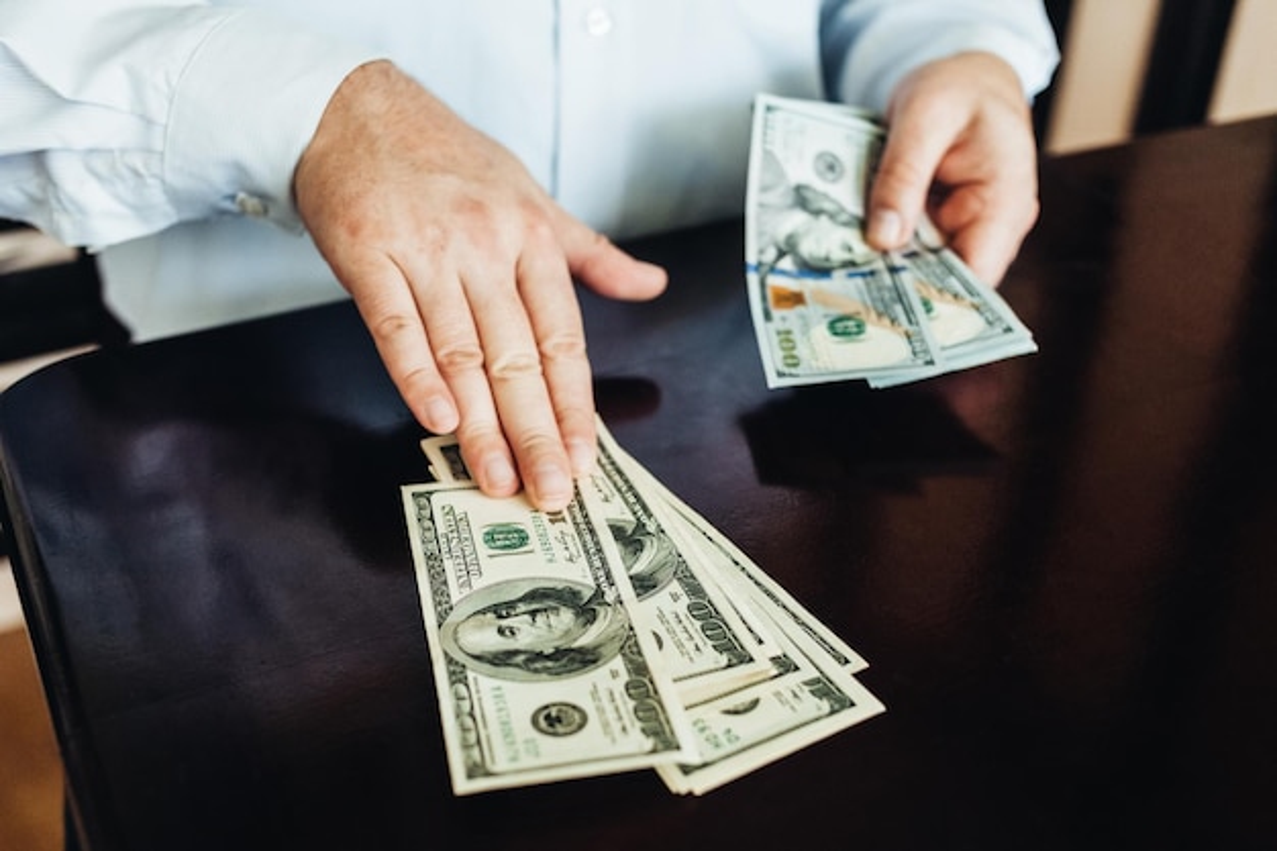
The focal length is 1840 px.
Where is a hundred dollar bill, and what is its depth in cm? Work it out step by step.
Location: (792, 682)
Edges: (600, 425), (792, 752)
Size in the image = sqrt((792 - 600)^2 + (752 - 425)^2) = 379 px
Actual size ≈ 11.5 cm
Depth = focal length * actual size / size in the image = 1840 * 11.5 / 379 = 55.8 cm
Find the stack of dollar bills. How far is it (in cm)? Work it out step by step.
Location: (610, 635)
Edges: (415, 562), (867, 717)
Size in the image = sqrt((867 - 415)^2 + (717 - 562)^2) = 478 px
Actual size ≈ 15.1 cm
Depth = focal length * actual size / size in the image = 1840 * 15.1 / 478 = 58.1 cm
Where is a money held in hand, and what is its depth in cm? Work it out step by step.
Location: (843, 274)
Edges: (755, 103), (937, 374)
Size in the image = sqrt((937 - 755)^2 + (374 - 103)^2) = 326 px
Actual size ≈ 14.0 cm
Depth = focal length * actual size / size in the image = 1840 * 14.0 / 326 = 79.0 cm
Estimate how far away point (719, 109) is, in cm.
92.7
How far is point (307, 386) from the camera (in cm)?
71.1
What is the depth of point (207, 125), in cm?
73.1
